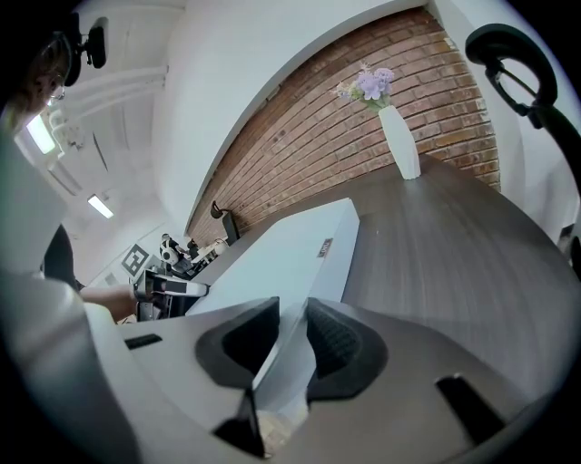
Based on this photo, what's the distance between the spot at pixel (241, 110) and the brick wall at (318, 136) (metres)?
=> 0.499 metres
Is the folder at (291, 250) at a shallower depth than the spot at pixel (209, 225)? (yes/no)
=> yes
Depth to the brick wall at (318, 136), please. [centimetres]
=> 66.6 centimetres
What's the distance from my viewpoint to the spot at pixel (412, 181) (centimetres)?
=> 29.8 centimetres
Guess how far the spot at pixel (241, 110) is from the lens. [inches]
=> 25.0 inches
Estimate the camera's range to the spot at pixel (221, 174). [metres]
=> 1.255 metres
